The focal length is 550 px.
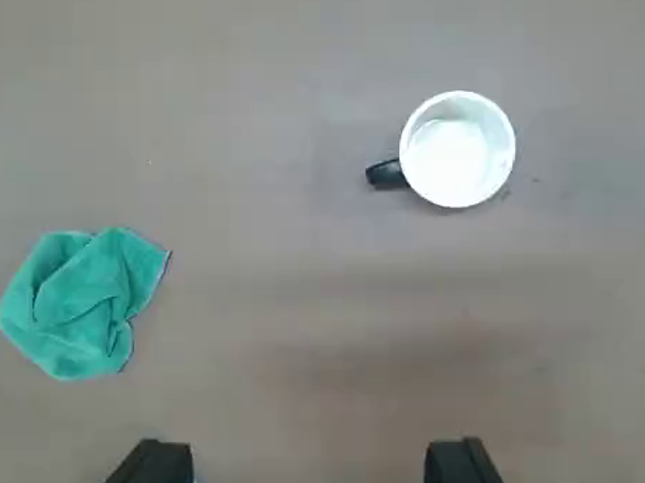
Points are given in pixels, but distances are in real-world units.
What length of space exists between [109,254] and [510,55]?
1.424ft

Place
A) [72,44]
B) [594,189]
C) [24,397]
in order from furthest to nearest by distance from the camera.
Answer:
[24,397], [72,44], [594,189]

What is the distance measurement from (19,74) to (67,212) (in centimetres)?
14.4

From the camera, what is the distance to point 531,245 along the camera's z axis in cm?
53.7

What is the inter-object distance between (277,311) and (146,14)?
319mm

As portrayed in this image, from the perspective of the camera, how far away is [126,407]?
23.38 inches

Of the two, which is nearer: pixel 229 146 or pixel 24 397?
pixel 229 146

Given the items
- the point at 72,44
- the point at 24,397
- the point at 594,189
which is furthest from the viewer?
the point at 24,397

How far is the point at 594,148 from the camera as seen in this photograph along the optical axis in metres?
0.523

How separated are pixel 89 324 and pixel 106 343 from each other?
0.028 m

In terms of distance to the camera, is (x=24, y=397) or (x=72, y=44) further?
(x=24, y=397)

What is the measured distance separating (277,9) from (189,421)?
1.422ft

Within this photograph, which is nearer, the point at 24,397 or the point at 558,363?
the point at 558,363

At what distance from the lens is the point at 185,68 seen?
55.4 centimetres

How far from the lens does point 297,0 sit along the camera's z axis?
1.765ft

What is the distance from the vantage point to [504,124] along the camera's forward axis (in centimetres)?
44.2

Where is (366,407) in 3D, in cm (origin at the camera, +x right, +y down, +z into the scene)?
(4.7, 17.6, 56.8)

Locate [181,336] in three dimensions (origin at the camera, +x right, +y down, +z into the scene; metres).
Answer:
(-0.149, 0.101, 0.580)

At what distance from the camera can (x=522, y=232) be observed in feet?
1.760

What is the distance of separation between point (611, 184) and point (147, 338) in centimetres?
49.9

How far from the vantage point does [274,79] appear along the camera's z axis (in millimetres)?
547

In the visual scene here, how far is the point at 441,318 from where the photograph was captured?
0.552 m

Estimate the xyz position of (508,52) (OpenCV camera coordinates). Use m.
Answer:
(0.178, -0.179, 0.523)
